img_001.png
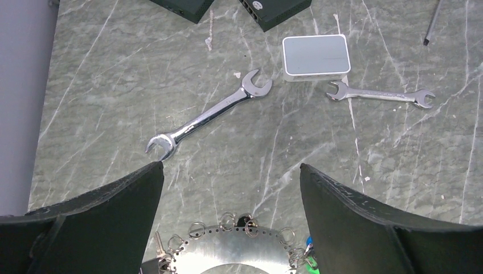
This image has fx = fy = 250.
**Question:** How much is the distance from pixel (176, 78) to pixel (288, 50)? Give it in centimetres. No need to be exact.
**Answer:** roughly 19 centimetres

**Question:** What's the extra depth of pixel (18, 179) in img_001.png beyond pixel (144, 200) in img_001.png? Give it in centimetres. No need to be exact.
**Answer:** roughly 26 centimetres

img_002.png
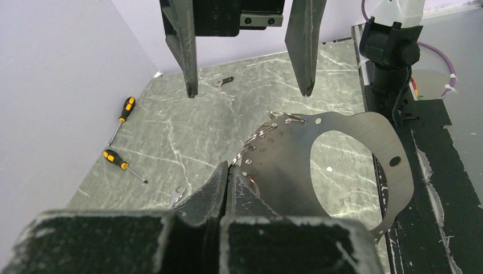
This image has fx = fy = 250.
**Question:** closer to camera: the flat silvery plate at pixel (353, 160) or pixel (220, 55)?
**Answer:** the flat silvery plate at pixel (353, 160)

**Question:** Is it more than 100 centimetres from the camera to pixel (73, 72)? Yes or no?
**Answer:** no

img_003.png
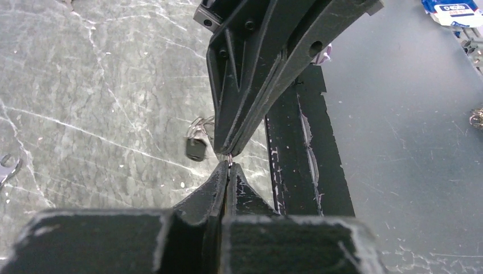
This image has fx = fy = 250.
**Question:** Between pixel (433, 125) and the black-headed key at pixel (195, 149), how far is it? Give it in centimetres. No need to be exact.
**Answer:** roughly 45 centimetres

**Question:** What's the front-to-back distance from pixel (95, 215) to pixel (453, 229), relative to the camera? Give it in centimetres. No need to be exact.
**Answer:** roughly 34 centimetres

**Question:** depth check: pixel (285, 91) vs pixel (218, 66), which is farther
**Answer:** pixel (285, 91)

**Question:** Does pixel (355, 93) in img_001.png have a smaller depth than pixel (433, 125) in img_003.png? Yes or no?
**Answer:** yes

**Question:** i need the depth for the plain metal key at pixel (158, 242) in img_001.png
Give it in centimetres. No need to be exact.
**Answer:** roughly 35 centimetres

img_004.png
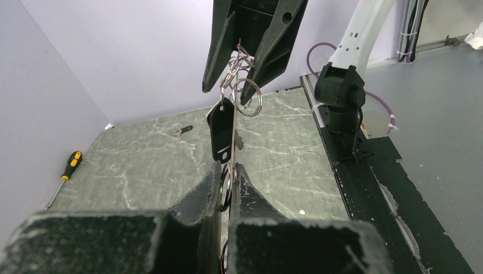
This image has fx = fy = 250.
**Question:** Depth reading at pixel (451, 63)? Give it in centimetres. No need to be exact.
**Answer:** roughly 65 centimetres

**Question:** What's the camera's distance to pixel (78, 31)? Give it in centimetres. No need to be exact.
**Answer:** roughly 71 centimetres

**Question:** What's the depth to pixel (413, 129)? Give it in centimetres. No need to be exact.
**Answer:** roughly 50 centimetres

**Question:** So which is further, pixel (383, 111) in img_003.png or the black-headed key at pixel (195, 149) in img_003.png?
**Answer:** pixel (383, 111) in img_003.png

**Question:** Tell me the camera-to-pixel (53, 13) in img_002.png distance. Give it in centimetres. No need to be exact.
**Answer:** roughly 62 centimetres

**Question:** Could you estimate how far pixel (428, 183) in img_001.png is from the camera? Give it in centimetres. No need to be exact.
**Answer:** roughly 36 centimetres

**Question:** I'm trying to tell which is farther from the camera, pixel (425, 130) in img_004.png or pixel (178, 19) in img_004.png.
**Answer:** pixel (178, 19) in img_004.png

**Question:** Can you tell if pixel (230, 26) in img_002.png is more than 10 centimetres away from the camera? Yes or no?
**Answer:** yes

